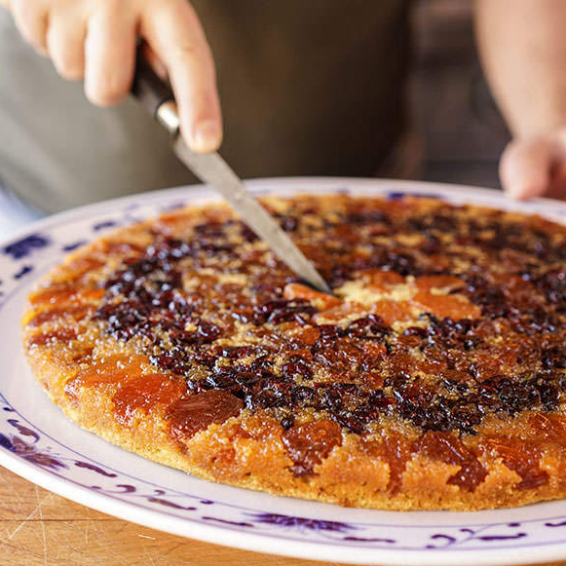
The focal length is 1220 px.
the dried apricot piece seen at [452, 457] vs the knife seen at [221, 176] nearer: The dried apricot piece
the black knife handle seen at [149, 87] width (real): 0.7 inches
